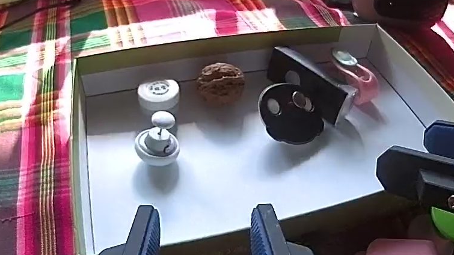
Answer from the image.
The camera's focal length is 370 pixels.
If the camera image is displayed rotated a half-turn, which side, right or left, would the walnut be on relative to the black disc? right
If a person described the walnut as being to the left of the black disc here, did they get it right? yes
